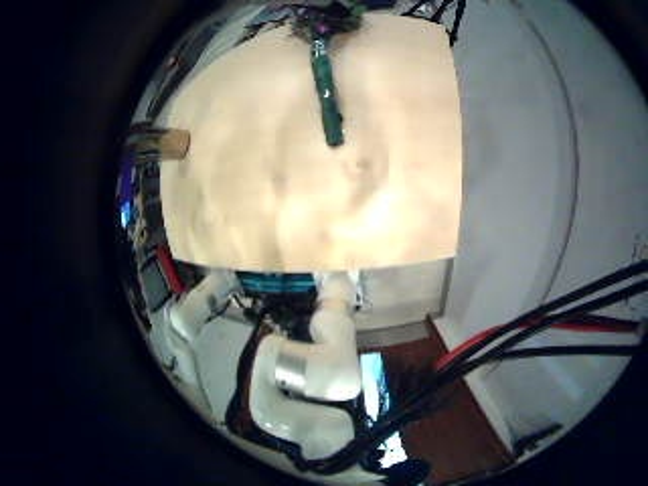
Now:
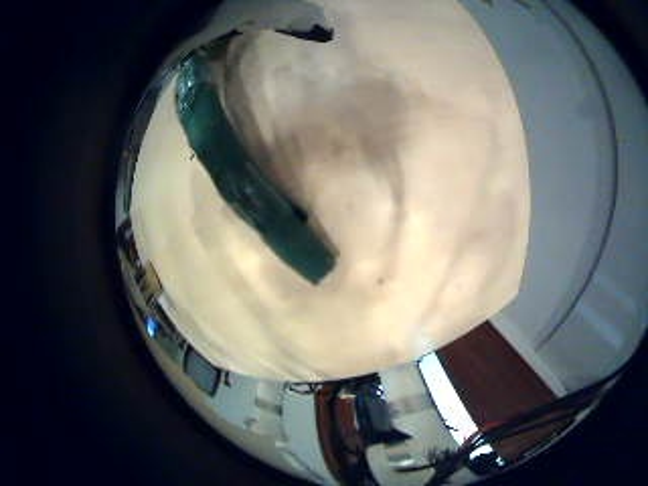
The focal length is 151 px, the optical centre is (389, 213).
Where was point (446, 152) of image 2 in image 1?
[404, 120]
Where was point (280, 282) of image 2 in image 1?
[311, 147]
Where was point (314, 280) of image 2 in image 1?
[332, 142]
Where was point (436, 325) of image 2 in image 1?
[378, 223]
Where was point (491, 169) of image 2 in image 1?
[427, 135]
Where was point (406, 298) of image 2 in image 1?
[365, 183]
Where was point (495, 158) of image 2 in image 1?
[431, 132]
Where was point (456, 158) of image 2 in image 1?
[408, 124]
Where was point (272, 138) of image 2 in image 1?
[341, 93]
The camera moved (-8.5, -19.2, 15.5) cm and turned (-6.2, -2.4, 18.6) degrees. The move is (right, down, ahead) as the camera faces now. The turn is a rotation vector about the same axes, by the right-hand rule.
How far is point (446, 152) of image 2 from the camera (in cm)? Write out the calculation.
Same point in image 1: (404, 120)
Lens distortion: too large to triangulate
Depth by eye ≈ 13.7 cm
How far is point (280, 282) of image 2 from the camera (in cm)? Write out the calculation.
Same point in image 1: (311, 147)
Lens distortion: too large to triangulate
Depth by eye ≈ 13.3 cm
